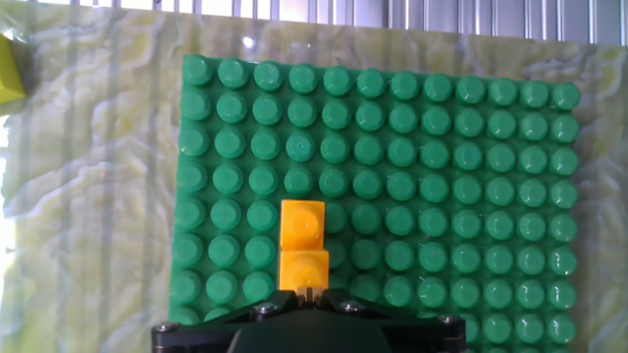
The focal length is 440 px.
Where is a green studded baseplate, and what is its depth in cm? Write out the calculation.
Location: (433, 155)
Edges: (177, 191), (573, 220)
Size in the image = √((573 - 177)² + (220 - 191)²) = 397 px
Physical size ≈ 37.4 cm
Depth = focal length × physical size / size in the image = 440 × 37.4 / 397 = 41.5 cm
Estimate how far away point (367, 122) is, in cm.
40.9
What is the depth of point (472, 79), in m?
0.422
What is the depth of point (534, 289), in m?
0.419
